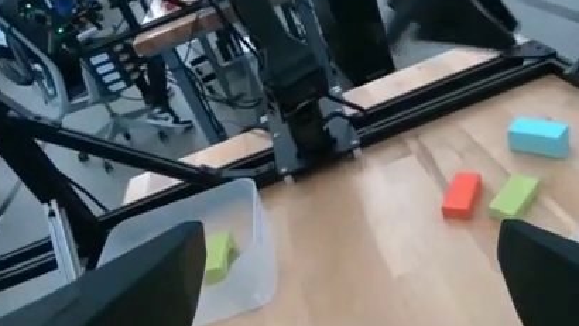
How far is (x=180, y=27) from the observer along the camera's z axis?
5.788 ft

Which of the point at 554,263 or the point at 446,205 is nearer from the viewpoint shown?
the point at 554,263

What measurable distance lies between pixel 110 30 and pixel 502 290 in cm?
198.9

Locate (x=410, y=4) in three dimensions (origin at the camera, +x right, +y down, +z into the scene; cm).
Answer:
(8.1, -10.5, 29.4)

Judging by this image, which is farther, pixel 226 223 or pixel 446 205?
pixel 226 223

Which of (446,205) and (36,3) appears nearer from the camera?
(446,205)

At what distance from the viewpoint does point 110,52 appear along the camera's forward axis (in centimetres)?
188.7

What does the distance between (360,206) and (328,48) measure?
216.3 centimetres

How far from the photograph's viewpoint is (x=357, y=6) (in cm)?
236.7

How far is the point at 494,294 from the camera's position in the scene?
400 millimetres

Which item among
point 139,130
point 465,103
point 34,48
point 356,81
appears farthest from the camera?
point 139,130

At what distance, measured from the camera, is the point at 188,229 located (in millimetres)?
98

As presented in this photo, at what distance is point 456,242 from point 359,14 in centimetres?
212.7

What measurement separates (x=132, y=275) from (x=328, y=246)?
466mm

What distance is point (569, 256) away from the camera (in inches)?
3.10

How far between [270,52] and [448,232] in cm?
31.4

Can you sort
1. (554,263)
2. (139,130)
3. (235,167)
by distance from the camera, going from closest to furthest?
1. (554,263)
2. (235,167)
3. (139,130)

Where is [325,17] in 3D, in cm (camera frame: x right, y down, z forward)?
(20.2, -80.5, 248.0)

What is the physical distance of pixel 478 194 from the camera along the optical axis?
1.622ft

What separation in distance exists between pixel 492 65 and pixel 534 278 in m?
0.66

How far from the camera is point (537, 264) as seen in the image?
8.8 centimetres

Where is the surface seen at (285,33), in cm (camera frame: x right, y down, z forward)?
(-0.4, -17.1, 59.3)

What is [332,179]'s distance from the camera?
24.57 inches
